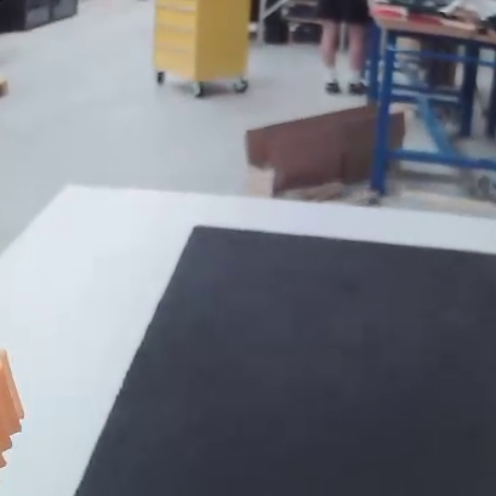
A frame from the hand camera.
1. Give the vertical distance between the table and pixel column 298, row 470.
Its height is 0 millimeters.
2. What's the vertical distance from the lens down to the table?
The camera is at 420 millimeters.
